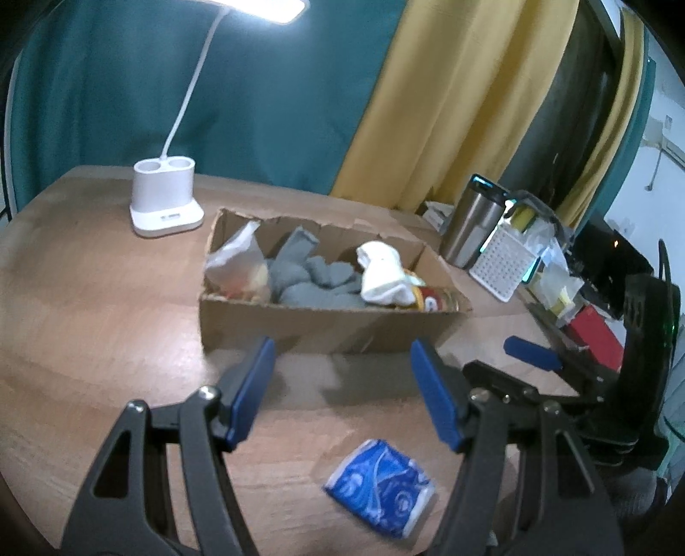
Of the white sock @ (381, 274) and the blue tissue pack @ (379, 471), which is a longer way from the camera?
the white sock
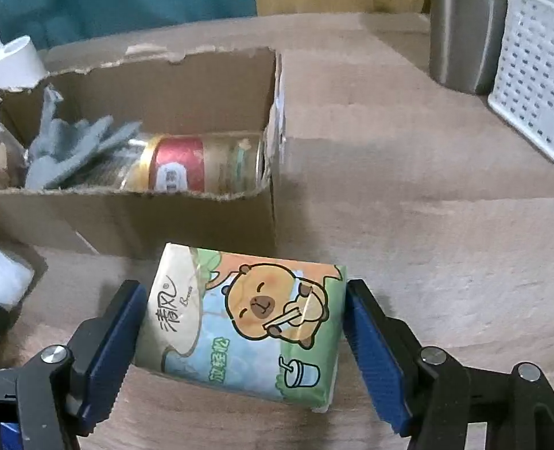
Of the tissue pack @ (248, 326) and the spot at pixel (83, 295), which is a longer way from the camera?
the spot at pixel (83, 295)
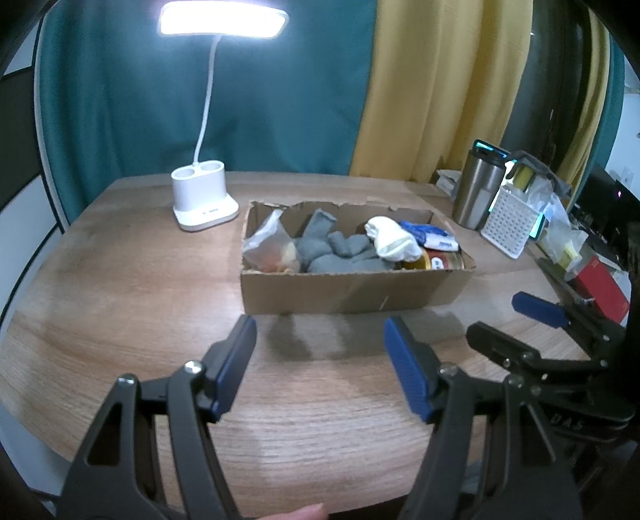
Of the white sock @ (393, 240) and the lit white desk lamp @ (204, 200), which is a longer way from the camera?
the lit white desk lamp
